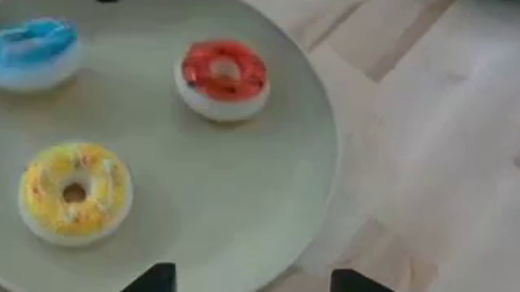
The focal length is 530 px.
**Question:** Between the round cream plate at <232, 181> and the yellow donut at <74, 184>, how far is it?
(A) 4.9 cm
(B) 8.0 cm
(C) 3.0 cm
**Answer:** B

